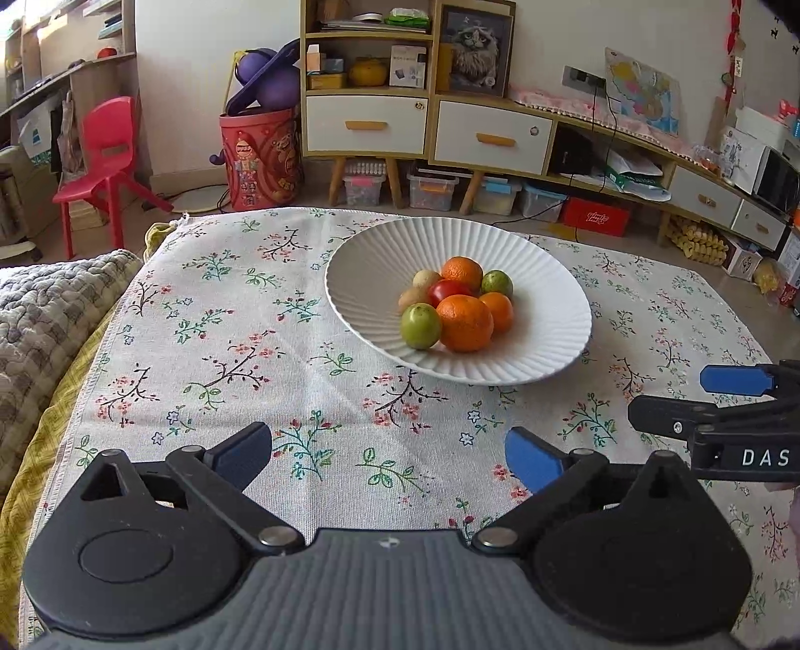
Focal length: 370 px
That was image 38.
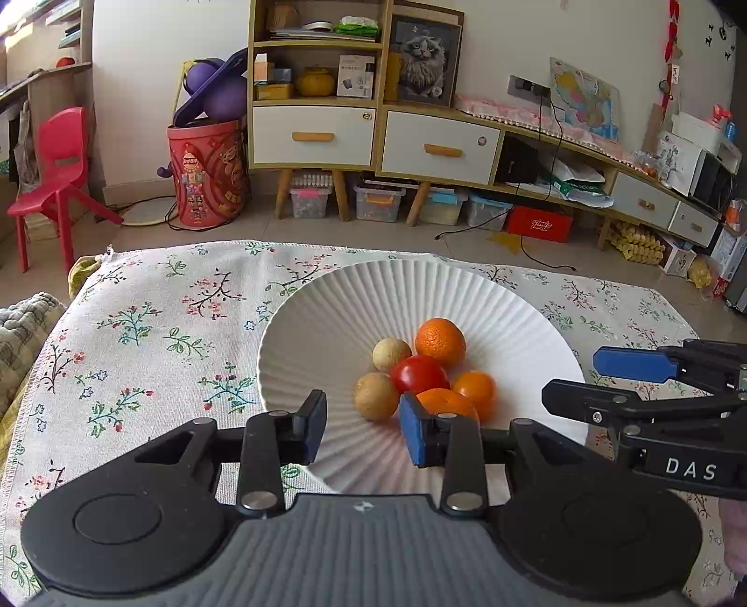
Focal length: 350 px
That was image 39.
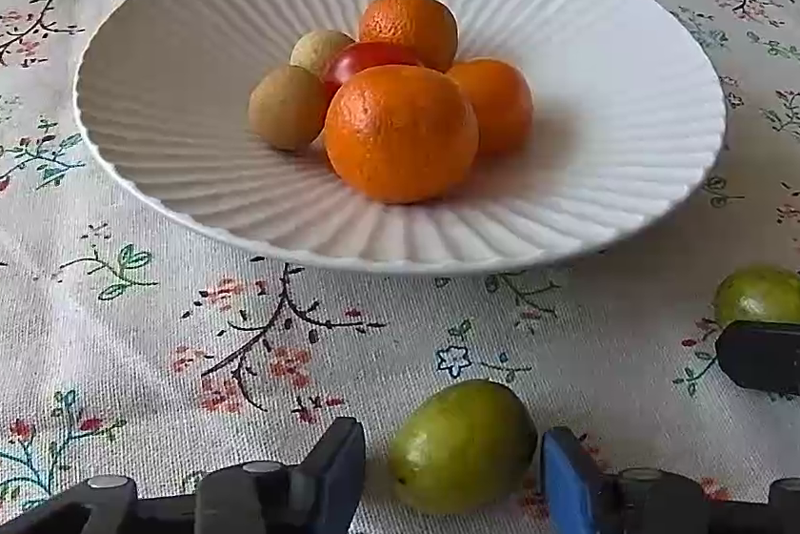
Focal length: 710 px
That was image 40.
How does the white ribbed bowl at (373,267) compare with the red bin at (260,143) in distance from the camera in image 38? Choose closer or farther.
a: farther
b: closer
b: closer
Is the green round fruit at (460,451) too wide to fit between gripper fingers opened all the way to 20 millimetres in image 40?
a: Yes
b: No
a: Yes
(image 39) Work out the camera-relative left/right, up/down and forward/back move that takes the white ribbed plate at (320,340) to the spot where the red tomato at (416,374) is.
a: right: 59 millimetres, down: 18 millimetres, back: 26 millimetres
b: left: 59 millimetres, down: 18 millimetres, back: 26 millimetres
a: right: 59 millimetres, down: 18 millimetres, back: 26 millimetres
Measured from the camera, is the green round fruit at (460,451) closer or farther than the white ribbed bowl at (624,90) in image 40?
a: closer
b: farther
a: closer
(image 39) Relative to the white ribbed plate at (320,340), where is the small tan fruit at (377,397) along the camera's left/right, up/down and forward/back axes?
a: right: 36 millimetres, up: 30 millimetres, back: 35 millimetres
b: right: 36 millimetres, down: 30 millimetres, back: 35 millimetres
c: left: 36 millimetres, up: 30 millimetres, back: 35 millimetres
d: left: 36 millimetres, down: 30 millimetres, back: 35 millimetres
b: right: 36 millimetres, down: 30 millimetres, back: 35 millimetres
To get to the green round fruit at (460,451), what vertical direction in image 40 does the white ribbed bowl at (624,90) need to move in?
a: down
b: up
a: down
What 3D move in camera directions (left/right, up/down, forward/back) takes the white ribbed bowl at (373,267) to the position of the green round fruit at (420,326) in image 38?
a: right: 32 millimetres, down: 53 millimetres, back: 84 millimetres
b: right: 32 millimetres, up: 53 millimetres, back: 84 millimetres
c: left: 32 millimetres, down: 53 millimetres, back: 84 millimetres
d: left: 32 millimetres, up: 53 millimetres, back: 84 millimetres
a: right: 32 millimetres, down: 53 millimetres, back: 84 millimetres
